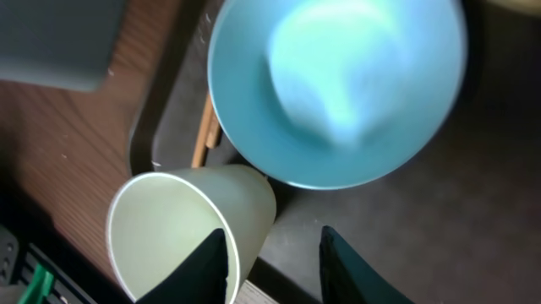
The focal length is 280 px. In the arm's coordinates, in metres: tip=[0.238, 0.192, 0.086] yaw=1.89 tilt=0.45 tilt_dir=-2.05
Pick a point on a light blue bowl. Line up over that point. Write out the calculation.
Light blue bowl: pixel (314, 165)
Going straight down, the gripper lands at: (313, 188)
Offset right in the image ≈ 0.004 m
Offset up in the image ≈ 0.020 m
Image right, in the arm's axes = (cos(yaw), sin(yaw)) = (cos(1.89), sin(1.89)) = (-0.314, 0.949)
Image up, in the arm's axes = (-sin(yaw), cos(yaw)) = (-0.949, -0.314)
Move = offset right · image right + offset up · image up = 0.004 · (-0.314, 0.949) + 0.020 · (-0.949, -0.314) = (-0.020, -0.002) m
New position = tip + move = (0.238, 0.192) + (-0.020, -0.002) = (0.218, 0.190) m
Length of the move = √((-0.020)² + (-0.002)²) = 0.02010 m
Lined up already (within 0.02 m)? 0.02010 ≥ 0.02, so no
